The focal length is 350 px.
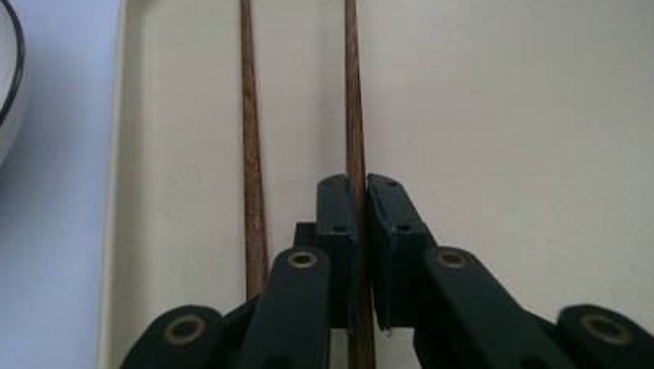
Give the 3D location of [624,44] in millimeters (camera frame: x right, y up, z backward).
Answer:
(157, 74, -188)

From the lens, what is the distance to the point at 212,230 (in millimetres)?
117

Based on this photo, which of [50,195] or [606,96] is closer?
[50,195]

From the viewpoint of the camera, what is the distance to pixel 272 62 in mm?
160

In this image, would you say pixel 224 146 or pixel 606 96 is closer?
pixel 224 146

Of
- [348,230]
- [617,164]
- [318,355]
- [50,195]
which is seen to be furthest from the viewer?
[617,164]

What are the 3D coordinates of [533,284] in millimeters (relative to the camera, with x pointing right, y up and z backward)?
(69, -33, -117)

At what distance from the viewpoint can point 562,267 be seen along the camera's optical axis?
0.12 m

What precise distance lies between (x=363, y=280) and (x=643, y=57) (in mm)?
202

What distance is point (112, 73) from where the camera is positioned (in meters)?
0.15

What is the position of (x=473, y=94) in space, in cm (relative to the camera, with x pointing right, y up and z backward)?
(6.6, 4.1, -16.0)

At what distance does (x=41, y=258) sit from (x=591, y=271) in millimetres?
183

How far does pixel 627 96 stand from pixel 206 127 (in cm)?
19.3

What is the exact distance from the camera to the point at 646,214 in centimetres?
13.5

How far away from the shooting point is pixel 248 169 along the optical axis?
0.420 feet

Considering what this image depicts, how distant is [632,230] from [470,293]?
0.11 metres

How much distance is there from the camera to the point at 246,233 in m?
0.12

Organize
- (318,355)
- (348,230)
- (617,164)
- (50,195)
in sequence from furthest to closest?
(617,164) → (50,195) → (348,230) → (318,355)

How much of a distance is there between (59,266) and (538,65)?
0.713 feet

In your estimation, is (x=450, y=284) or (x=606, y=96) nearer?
(x=450, y=284)

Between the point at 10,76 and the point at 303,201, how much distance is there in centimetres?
11.7

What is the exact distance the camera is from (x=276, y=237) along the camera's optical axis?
0.12 metres

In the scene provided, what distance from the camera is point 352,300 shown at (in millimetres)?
80
